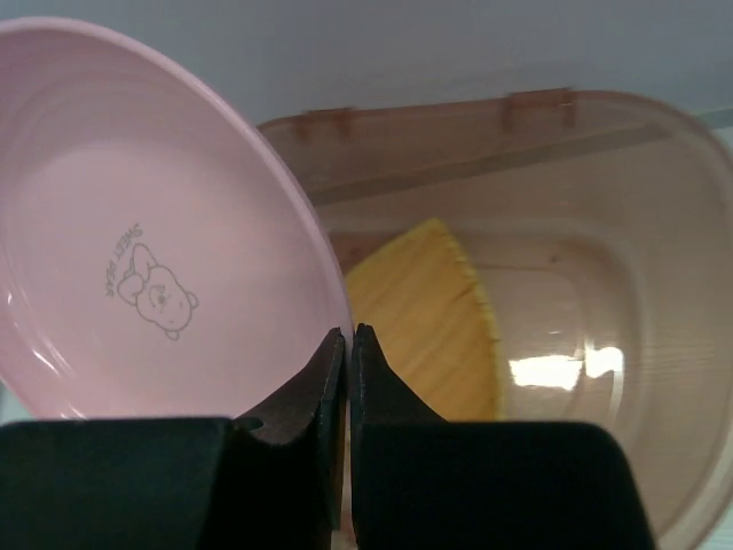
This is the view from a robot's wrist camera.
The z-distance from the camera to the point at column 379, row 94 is 402 mm.
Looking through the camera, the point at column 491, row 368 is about 379 mm away.
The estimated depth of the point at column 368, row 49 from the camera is 360 mm.
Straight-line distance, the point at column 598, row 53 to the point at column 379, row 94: 181 mm.
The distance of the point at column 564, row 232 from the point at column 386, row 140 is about 190 mm.
